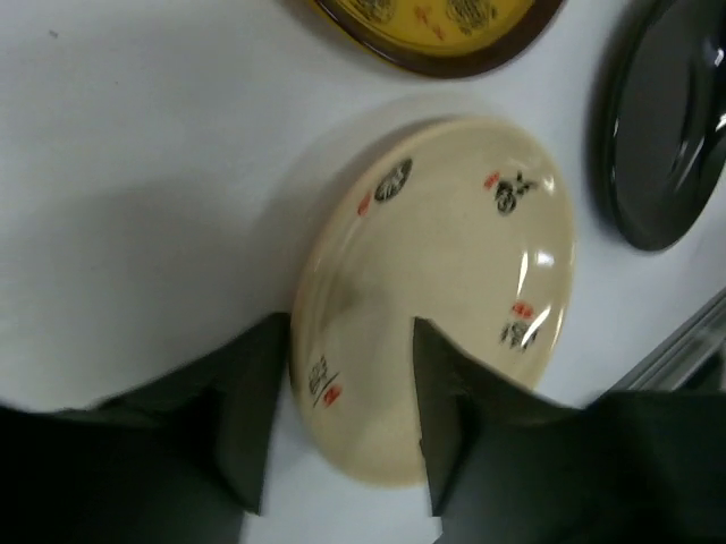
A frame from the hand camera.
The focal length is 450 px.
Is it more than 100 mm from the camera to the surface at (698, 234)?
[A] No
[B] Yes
B
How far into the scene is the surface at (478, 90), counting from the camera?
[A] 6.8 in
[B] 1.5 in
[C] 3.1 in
A
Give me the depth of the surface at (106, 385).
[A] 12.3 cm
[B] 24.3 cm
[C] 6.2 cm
A
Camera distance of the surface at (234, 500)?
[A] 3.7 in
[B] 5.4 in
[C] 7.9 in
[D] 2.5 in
A
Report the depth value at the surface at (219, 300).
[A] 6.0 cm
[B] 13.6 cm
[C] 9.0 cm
B
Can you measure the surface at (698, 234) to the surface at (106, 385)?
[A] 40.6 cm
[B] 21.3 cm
A
